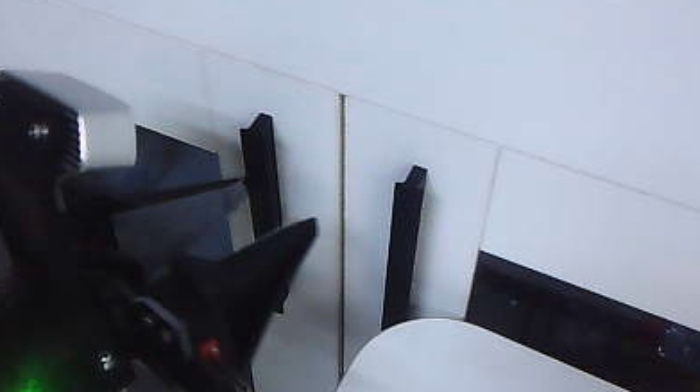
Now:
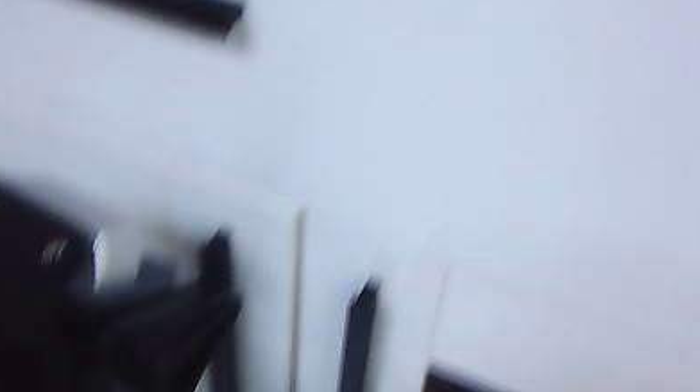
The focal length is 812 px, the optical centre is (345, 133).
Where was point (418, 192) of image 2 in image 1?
[466, 69]
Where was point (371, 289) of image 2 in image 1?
[417, 174]
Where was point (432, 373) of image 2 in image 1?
[483, 260]
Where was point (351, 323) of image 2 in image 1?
[398, 209]
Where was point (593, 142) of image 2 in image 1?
[663, 4]
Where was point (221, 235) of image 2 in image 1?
[261, 121]
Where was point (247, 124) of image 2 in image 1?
[281, 2]
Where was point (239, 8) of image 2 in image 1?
out of view
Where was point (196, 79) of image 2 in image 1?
out of view
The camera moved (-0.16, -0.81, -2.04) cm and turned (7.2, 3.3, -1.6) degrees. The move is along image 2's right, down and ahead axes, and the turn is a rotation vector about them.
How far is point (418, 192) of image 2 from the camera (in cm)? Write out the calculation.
In image 1: (466, 69)
Lens distortion: small
Without the rotation = (466, 69) rotated by (-7.2, -3.3, 1.6) degrees = (419, 174)
Shift in y = 174 − 192 = -18 px
Pixels from centre = 174 − 133 = 41 px
Depth = (focal length × move down − pixels from centre × move ahead) / shift = (812 × (-0.81) − 41 × (-2.04)) / (-18) = (-657.72 − (-83.64)) / (-18) = -574.08 / (-18) = 31.9 cm
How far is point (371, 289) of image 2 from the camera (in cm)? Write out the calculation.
In image 1: (417, 174)
Lens distortion: small
Without the rotation = (417, 174) rotated by (-7.2, -3.3, 1.6) degrees = (368, 279)
Shift in y = 279 − 289 = -10 px
Pixels from centre = 279 − 133 = 146 px
Depth = (focal length × move down − pixels from centre × move ahead) / shift = (812 × (-0.81) − 146 × (-2.04)) / (-10) = (-657.72 − (-297.84)) / (-10) = -359.88 / (-10) = 36.0 cm
